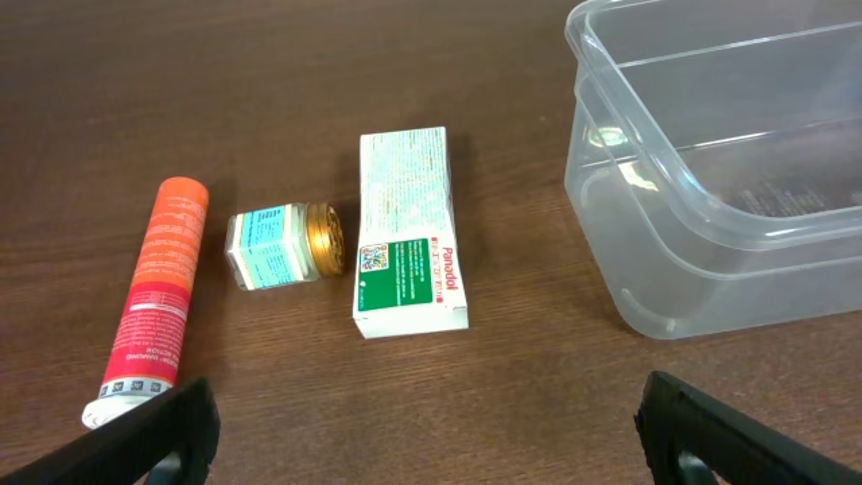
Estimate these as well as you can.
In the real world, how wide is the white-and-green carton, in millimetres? ~46 millimeters
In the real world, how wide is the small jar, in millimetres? ~39 millimeters
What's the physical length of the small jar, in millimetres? ~56 millimeters
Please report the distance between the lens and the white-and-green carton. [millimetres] ~197 millimeters
